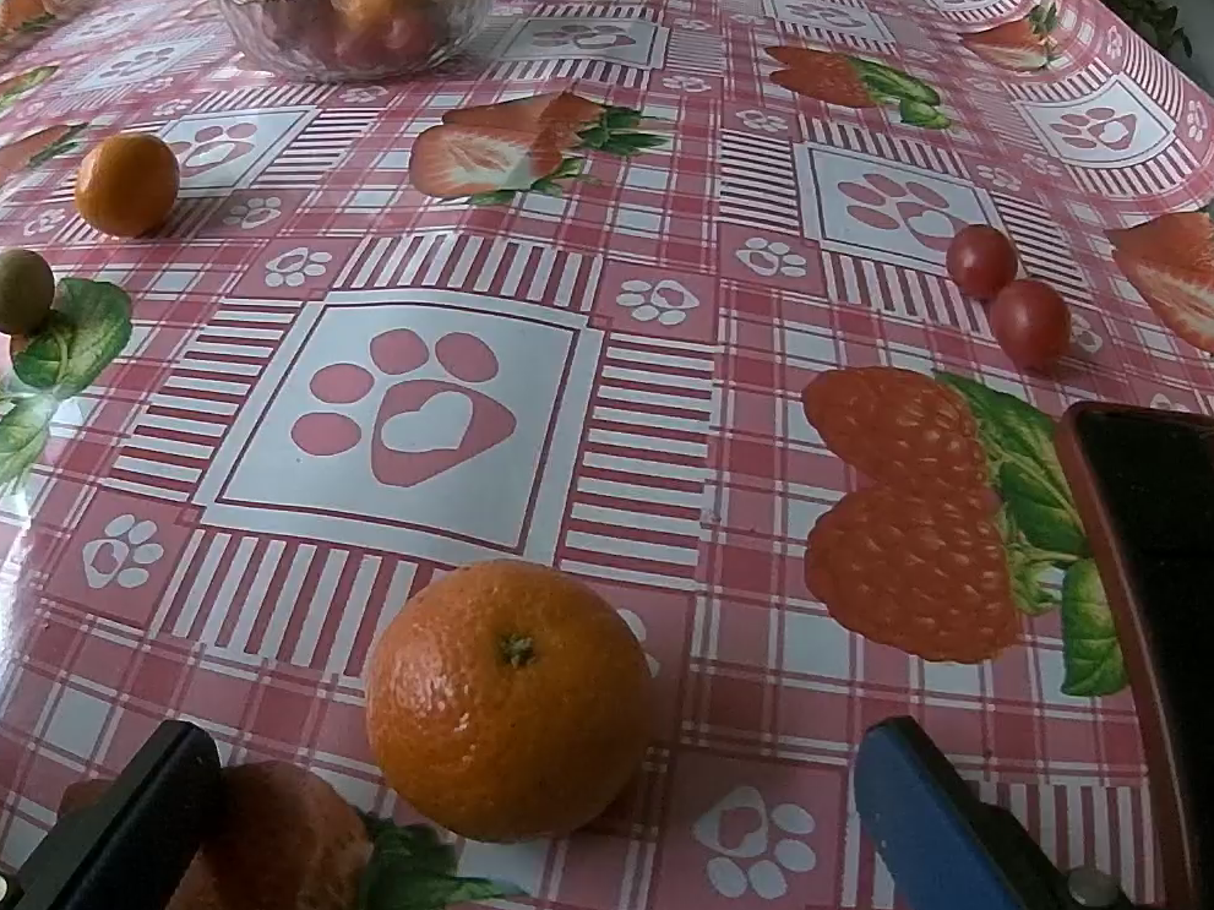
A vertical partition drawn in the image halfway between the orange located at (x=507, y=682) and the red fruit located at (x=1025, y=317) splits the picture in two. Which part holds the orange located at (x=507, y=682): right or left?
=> Left.
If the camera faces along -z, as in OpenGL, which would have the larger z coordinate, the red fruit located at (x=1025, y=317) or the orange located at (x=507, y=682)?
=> The orange.
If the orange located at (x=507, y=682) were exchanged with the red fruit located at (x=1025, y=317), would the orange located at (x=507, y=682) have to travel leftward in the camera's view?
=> No.
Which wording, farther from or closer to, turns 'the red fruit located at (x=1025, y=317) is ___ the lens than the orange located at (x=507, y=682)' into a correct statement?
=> Farther from.
